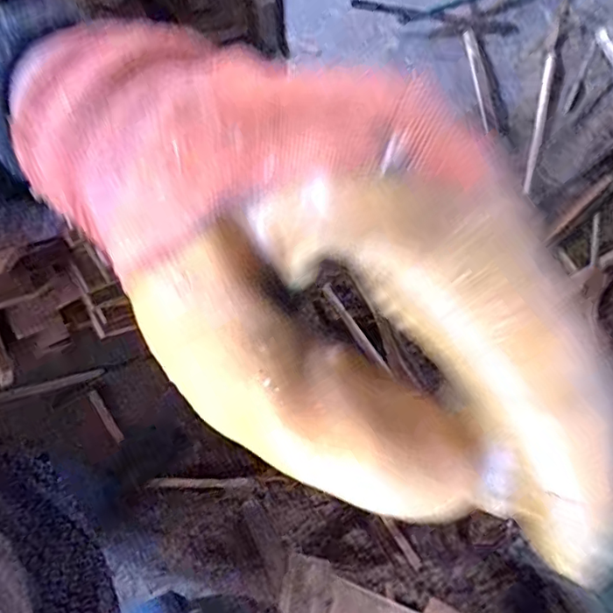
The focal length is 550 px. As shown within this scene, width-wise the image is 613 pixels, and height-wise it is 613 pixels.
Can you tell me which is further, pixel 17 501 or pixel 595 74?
pixel 595 74

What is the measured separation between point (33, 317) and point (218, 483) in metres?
0.541

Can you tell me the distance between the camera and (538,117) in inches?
65.96

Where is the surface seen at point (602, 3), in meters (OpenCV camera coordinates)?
(1.039, -1.064, 1.922)

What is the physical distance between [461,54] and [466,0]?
31.6cm

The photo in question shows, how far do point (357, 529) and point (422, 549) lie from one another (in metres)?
0.150

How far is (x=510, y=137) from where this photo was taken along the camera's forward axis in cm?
167.3

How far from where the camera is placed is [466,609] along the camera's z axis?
1.187 metres

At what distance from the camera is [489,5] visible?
1948mm

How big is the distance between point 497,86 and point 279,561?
1534mm

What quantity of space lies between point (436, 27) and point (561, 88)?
1.550 feet

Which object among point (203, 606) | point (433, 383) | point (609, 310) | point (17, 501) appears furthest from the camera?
point (609, 310)

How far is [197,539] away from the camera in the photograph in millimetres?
1214

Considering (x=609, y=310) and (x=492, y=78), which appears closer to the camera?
(x=609, y=310)

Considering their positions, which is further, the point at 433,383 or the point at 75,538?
the point at 75,538

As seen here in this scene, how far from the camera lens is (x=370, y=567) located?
47.31 inches

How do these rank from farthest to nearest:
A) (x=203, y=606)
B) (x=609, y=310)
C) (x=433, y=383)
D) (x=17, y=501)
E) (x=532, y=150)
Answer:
1. (x=532, y=150)
2. (x=609, y=310)
3. (x=203, y=606)
4. (x=17, y=501)
5. (x=433, y=383)

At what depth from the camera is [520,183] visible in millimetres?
1627

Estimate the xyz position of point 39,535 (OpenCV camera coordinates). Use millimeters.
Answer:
(-303, 260, 620)

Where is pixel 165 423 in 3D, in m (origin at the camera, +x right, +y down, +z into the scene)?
(-0.331, 0.274, 1.282)

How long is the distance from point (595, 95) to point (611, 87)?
0.078 metres

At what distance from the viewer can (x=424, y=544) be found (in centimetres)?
121.4

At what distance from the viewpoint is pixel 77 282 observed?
3.368 feet
